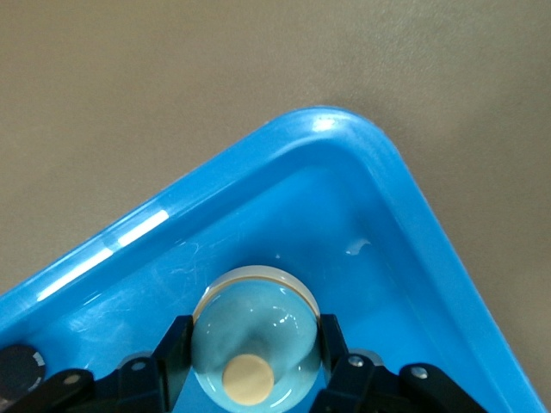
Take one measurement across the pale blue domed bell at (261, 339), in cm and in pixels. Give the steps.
Actual span ≈ 5.2 cm
Opposite edges: (192, 339), (317, 339)
Span in the image = 317 − 192 = 125 px
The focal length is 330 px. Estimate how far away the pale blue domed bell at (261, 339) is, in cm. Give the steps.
Distance from the camera = focal length × actual span ÷ span in the image = 330 × 5.2 ÷ 125 = 13.7 cm
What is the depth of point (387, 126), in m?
0.163
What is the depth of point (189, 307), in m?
0.178
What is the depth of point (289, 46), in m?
0.161
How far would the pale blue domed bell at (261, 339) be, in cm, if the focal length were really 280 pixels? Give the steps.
Distance from the camera = focal length × actual span ÷ span in the image = 280 × 5.2 ÷ 125 = 11.6 cm
